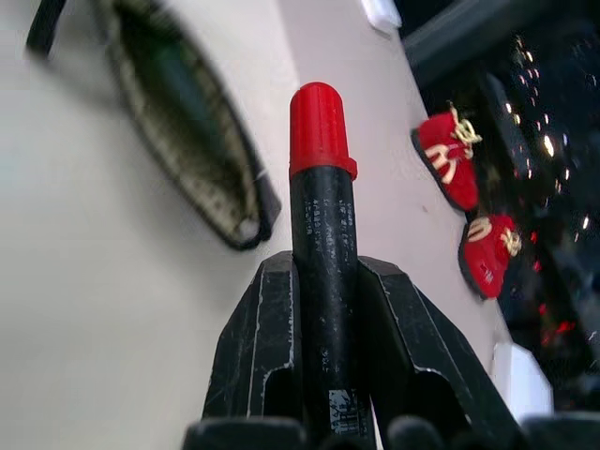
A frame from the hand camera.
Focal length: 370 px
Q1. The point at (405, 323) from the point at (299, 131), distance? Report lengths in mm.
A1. 60 millimetres

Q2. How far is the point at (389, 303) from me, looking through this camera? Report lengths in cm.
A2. 6.9 centimetres

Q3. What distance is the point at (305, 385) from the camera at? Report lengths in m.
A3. 0.074 metres

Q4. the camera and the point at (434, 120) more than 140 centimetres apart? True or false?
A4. false

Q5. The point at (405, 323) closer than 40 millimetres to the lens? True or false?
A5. false

